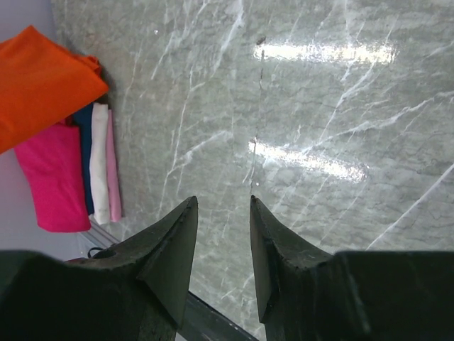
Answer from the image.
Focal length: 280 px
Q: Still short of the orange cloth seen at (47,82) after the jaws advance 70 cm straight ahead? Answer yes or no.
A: no
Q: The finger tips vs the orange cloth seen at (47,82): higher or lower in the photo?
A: lower
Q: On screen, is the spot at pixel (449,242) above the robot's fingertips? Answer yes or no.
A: no
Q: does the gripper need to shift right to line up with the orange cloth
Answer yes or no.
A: no
